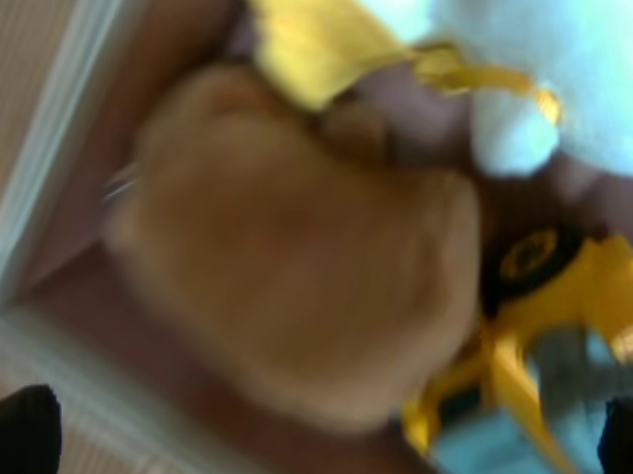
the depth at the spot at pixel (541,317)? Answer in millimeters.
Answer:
155
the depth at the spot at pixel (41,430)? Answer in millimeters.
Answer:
91
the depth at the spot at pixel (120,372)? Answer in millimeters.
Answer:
158
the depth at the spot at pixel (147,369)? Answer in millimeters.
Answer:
163
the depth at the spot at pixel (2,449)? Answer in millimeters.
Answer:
81
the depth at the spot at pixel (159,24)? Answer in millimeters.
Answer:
128
